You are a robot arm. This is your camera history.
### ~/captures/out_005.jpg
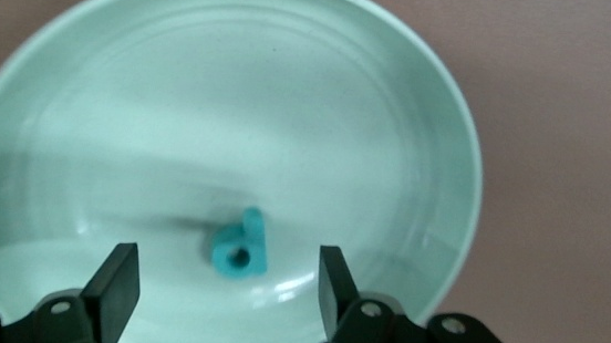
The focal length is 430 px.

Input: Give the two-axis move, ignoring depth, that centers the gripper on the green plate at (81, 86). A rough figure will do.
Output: 0.05 metres to the left / 0.07 metres up
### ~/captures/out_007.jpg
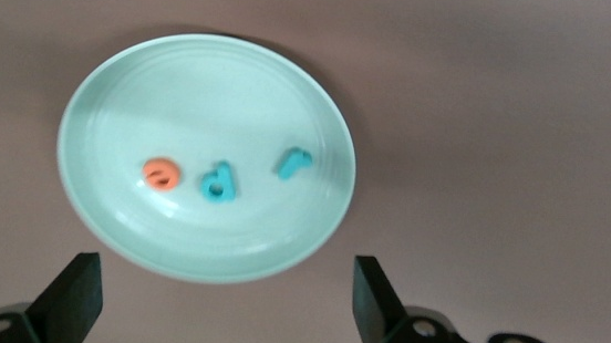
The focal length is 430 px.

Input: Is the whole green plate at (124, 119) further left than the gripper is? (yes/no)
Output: yes
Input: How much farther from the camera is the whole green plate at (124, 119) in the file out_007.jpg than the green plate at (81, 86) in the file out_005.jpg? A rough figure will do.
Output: 0.14 metres
